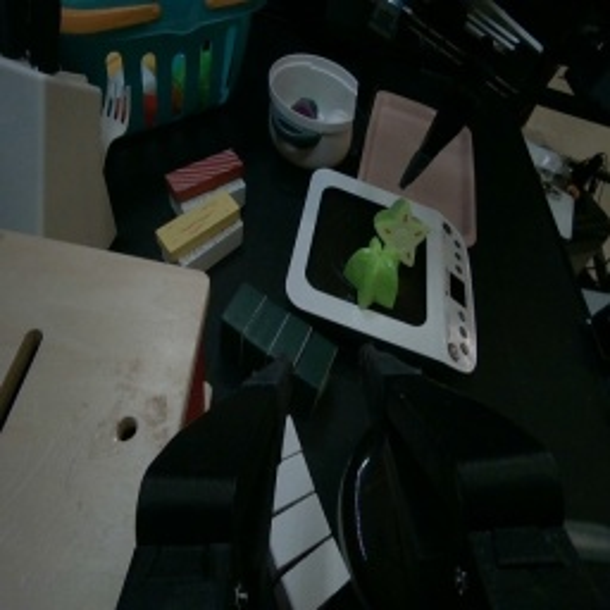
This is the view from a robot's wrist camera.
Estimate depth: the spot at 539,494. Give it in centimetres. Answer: The camera sees the spot at 539,494 at a depth of 7.0 centimetres.
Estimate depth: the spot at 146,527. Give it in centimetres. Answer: The camera sees the spot at 146,527 at a depth of 7.0 centimetres.
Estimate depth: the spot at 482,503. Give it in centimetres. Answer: The camera sees the spot at 482,503 at a depth of 7.0 centimetres.
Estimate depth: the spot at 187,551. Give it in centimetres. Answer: The camera sees the spot at 187,551 at a depth of 7.0 centimetres.
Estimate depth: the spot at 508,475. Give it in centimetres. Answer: The camera sees the spot at 508,475 at a depth of 7.1 centimetres.
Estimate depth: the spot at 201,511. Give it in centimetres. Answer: The camera sees the spot at 201,511 at a depth of 7.0 centimetres.
